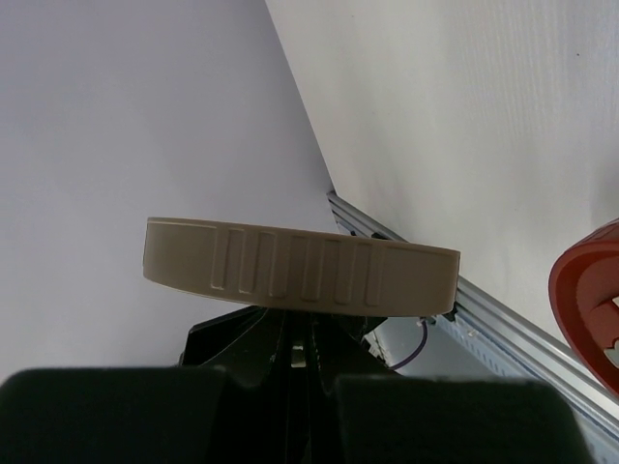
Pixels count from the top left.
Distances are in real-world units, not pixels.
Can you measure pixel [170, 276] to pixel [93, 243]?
70.6 centimetres.
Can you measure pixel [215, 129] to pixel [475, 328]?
54.6 centimetres.
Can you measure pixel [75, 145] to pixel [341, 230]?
53.7 centimetres.
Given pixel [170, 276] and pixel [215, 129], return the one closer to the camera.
Pixel [170, 276].
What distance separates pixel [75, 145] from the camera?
63.6 centimetres.
